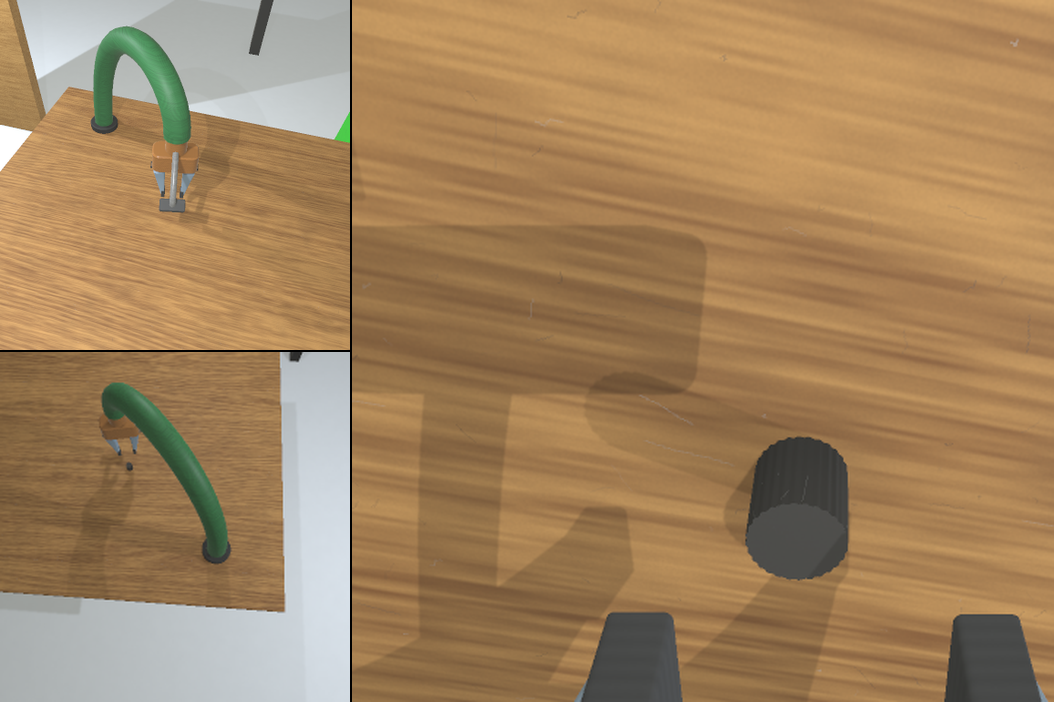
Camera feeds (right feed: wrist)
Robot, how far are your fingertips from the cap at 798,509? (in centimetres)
roughly 4.8 centimetres

